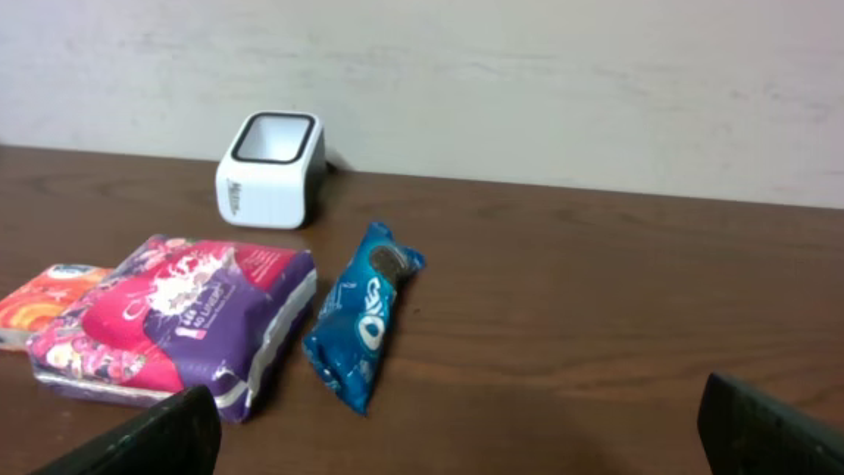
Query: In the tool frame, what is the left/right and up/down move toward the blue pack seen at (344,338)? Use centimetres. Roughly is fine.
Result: Move 7cm left and 11cm down.
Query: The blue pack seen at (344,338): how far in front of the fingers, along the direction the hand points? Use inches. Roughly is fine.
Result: That'd be 7in.
